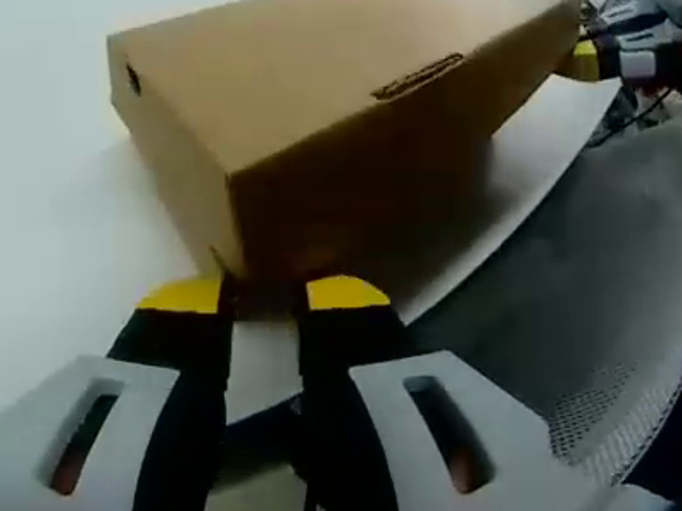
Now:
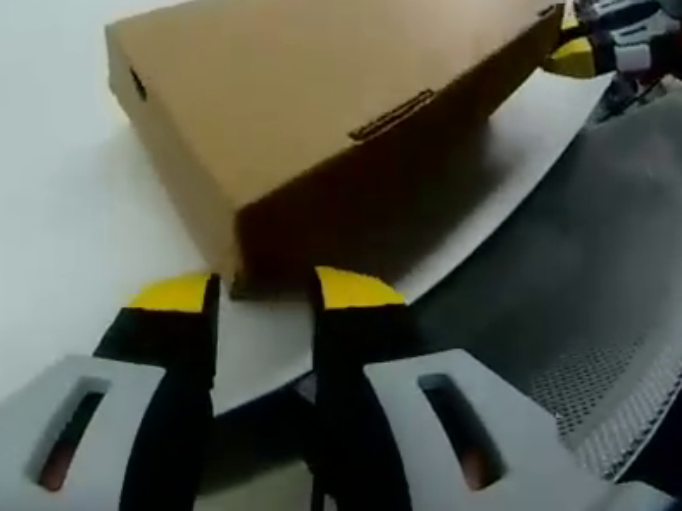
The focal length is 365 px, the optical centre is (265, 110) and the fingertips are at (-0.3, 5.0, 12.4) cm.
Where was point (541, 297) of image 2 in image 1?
[536, 326]
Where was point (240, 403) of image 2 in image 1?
[243, 417]
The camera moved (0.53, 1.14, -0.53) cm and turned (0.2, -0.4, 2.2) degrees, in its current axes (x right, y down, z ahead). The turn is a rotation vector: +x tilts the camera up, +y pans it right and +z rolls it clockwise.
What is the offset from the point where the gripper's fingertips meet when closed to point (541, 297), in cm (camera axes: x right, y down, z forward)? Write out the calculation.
In image 1: (536, 326)
Lens distortion: too large to triangulate
Estimated depth ≈ 16.8 cm
Right of the camera ≈ 18.5 cm
Down from the camera ≈ 12.6 cm
Offset = (right, down, depth) - fingertips = (18.5, 12.6, 16.8) - (-0.3, 5.0, 12.4) = (18.8, 7.6, 4.4) cm
Would the fingertips close on that exact spot? no
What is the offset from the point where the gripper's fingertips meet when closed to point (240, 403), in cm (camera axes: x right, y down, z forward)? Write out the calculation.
In image 1: (243, 417)
Lens distortion: too large to triangulate
Estimated depth ≈ 15.3 cm
Right of the camera ≈ -1.4 cm
Down from the camera ≈ 16.1 cm
Offset = (right, down, depth) - fingertips = (-1.4, 16.1, 15.3) - (-0.3, 5.0, 12.4) = (-1.1, 11.1, 2.9) cm
Would the fingertips close on that exact spot? no
